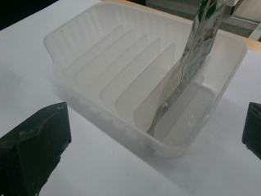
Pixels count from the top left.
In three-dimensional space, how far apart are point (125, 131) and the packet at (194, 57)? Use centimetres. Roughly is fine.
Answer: Estimated: 13 centimetres.
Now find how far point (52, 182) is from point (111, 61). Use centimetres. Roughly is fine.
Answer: I get 17 centimetres.
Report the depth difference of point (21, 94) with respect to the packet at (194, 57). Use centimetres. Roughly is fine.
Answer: By about 14 centimetres.
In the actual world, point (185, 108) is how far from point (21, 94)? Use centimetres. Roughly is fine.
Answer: approx 28 centimetres
